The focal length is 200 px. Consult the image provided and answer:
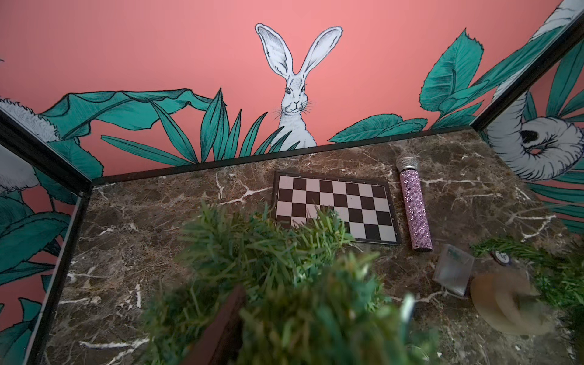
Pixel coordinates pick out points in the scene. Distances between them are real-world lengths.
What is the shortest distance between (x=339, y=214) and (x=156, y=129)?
44.1 cm

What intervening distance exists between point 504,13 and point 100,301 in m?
0.969

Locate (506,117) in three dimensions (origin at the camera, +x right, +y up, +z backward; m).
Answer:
(0.697, 0.176, -0.647)

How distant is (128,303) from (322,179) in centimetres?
44.6

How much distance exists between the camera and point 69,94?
1.169ft

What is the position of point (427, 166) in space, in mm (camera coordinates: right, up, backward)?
(399, 27, -580)

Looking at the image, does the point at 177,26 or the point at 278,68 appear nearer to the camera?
the point at 177,26

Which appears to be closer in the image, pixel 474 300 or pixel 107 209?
pixel 474 300

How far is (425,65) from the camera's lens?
49.6 centimetres

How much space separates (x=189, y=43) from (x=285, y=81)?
0.190 metres

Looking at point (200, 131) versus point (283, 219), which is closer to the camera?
point (283, 219)

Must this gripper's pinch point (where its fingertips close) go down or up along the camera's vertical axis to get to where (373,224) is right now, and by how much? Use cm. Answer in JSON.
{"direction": "down", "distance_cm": 4.6}

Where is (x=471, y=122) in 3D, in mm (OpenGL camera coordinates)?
(655, 180, -722)

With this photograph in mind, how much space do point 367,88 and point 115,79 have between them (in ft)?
1.723

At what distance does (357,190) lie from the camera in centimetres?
49.2

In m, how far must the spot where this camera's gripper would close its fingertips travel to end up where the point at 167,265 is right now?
0.404

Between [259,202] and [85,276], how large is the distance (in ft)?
1.151

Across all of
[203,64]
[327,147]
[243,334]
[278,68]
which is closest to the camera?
[243,334]

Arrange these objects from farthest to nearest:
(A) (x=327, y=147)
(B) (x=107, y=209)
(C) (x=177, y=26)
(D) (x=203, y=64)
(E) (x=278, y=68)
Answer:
(A) (x=327, y=147) > (B) (x=107, y=209) > (E) (x=278, y=68) > (D) (x=203, y=64) > (C) (x=177, y=26)

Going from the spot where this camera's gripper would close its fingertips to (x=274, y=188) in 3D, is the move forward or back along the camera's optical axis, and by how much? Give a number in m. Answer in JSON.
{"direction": "forward", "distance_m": 0.384}

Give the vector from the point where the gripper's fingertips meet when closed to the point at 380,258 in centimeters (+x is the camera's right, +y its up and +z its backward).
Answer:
(20.0, -11.3, -34.1)

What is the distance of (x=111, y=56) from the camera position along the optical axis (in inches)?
13.02

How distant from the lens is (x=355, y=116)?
57.4 centimetres

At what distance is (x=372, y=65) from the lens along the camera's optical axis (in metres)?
0.464

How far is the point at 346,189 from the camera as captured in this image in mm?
491

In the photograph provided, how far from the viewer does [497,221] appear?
499 mm

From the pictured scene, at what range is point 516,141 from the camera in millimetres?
631
